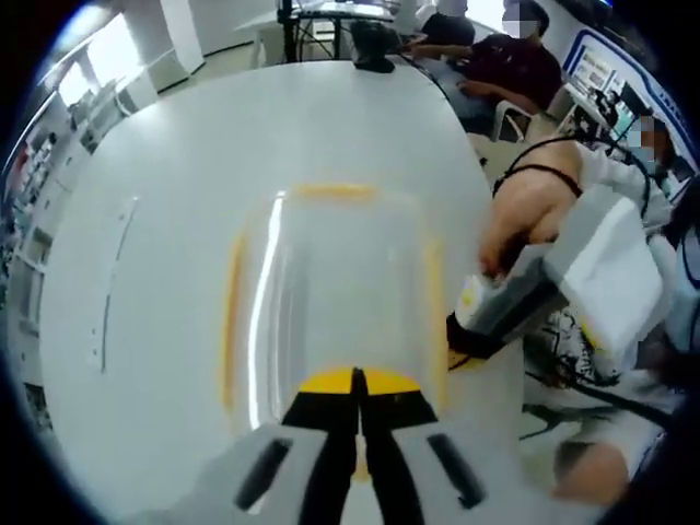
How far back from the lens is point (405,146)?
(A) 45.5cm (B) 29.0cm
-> B
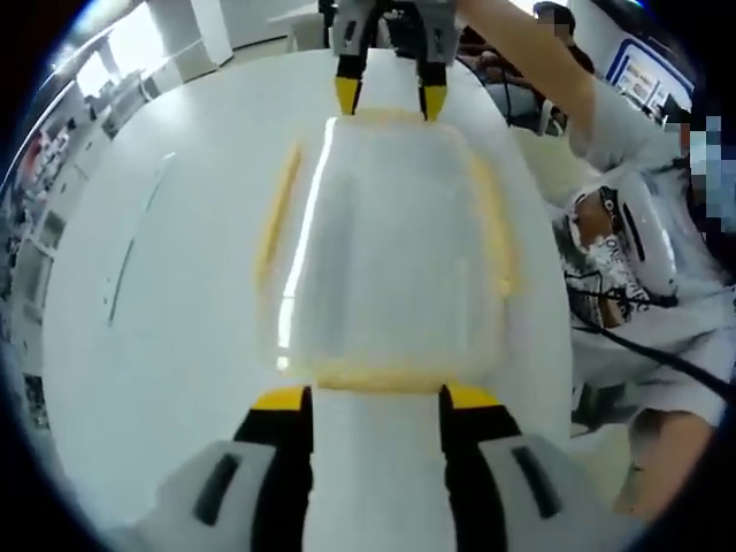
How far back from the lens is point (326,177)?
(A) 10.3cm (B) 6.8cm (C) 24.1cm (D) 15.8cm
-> C
